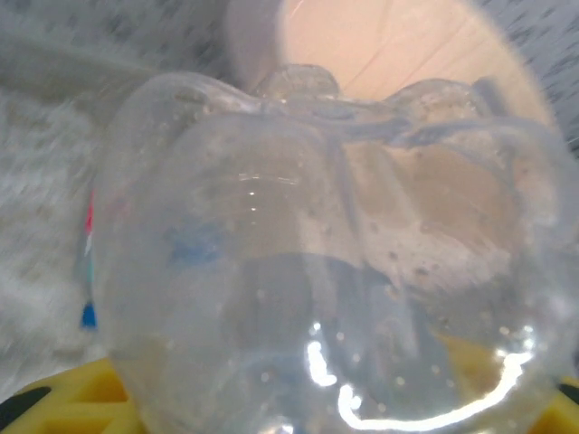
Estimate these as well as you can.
Give me the depth of the spot at pixel [535, 51].
(A) 0.266 m (B) 0.527 m
(B)
Give me the depth of the spot at pixel [91, 162].
(A) 1.231 m (B) 2.081 m (C) 0.431 m (D) 0.729 m
(C)
Give me the depth of the spot at pixel [327, 36].
(A) 0.188 m (B) 0.349 m
(B)
Give me the depth of the spot at pixel [534, 76].
(A) 0.145 m (B) 0.575 m (C) 0.289 m (D) 0.073 m
(B)
Give me the depth of the spot at pixel [365, 61].
(A) 0.393 m (B) 3.428 m (C) 1.665 m (D) 0.809 m
(A)
Give me the depth of the spot at pixel [96, 366].
(A) 0.034 m (B) 0.071 m
(B)
distance camera the spot at pixel [54, 325]
(A) 0.721 m (B) 0.509 m (C) 0.359 m
(C)
